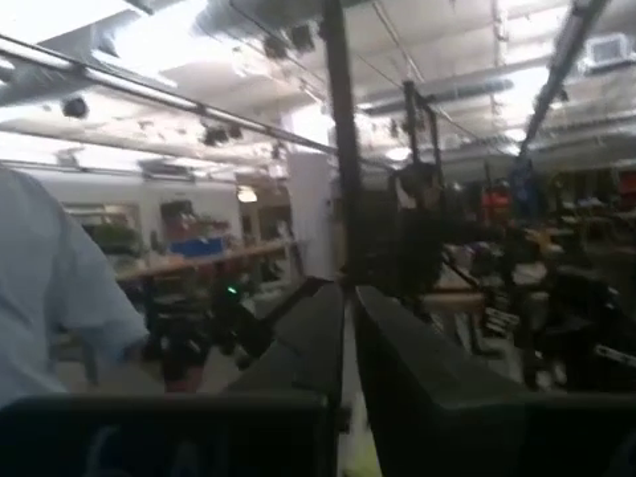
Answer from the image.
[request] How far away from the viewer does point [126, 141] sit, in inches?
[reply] Around 187.9 in
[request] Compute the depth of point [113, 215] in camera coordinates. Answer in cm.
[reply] Around 465.1 cm
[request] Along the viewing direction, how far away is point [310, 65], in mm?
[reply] Around 4351 mm
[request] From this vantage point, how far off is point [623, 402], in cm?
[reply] Around 3.8 cm
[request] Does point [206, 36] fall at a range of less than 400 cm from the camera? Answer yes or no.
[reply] Yes
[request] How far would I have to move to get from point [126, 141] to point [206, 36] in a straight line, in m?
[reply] Around 1.988 m
